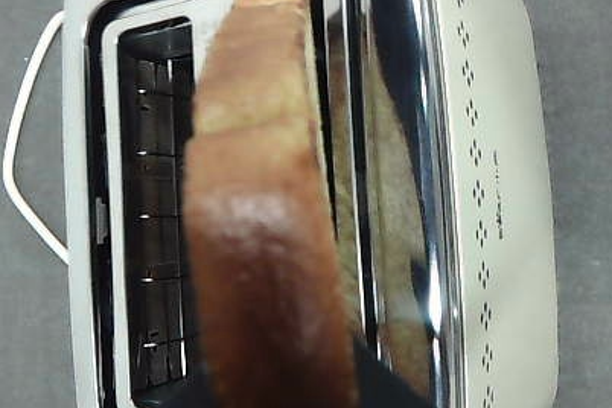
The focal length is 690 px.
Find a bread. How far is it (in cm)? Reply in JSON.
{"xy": [258, 213], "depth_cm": 7.7}
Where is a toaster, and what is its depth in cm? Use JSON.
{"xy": [427, 69], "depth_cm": 20.1}
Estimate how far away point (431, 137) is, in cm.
20.0
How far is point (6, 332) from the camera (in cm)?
57.4
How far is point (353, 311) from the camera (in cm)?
20.5
